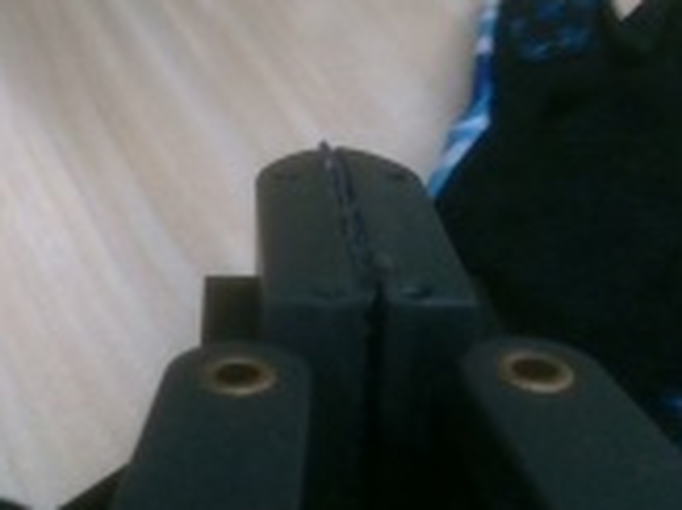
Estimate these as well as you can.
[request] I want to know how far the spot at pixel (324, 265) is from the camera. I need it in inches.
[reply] 3.2 inches.
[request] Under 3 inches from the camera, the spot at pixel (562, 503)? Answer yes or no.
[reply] Yes.
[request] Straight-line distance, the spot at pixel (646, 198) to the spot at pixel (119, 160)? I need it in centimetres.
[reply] 7.9 centimetres.
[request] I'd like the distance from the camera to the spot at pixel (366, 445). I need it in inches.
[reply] 3.2 inches.
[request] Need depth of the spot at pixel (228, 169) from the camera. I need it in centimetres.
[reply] 14.1 centimetres.
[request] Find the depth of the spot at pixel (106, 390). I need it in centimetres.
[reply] 12.7 centimetres.
